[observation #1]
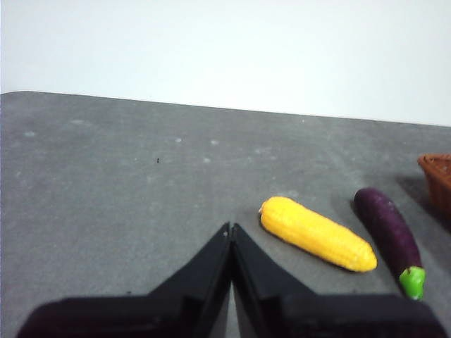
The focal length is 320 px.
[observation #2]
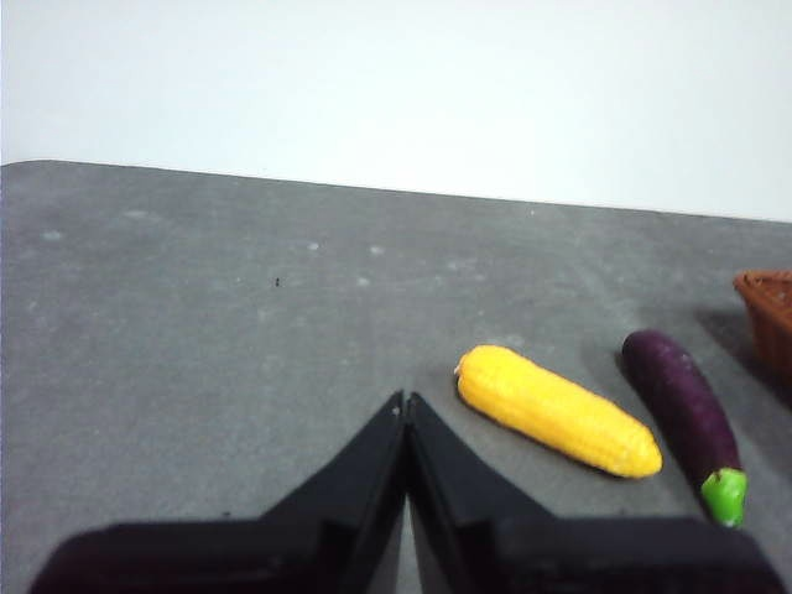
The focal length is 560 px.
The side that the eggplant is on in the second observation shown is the right.
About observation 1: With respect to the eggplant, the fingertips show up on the left side of the frame.
